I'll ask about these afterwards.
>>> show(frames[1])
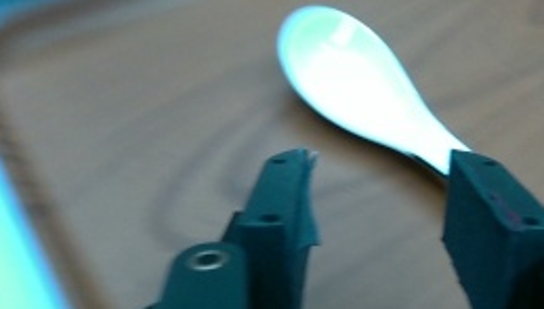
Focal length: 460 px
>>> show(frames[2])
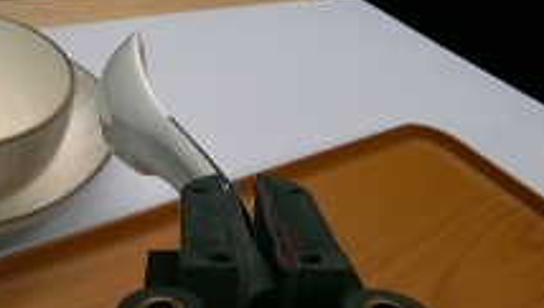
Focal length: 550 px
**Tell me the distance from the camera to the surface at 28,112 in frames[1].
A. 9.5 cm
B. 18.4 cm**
B

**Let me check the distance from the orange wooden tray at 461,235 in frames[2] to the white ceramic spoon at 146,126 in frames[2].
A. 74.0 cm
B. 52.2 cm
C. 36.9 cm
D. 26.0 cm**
D

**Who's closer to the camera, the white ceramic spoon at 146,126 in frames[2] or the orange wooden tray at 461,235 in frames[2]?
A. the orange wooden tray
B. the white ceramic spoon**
B

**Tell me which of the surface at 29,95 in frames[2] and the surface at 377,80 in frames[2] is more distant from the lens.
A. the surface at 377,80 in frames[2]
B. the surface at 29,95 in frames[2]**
A

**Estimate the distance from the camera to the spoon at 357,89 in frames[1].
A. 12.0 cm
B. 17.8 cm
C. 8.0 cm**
B

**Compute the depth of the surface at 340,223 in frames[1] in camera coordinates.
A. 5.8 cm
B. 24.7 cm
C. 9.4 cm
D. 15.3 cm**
D

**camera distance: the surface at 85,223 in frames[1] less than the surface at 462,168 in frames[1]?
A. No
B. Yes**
A

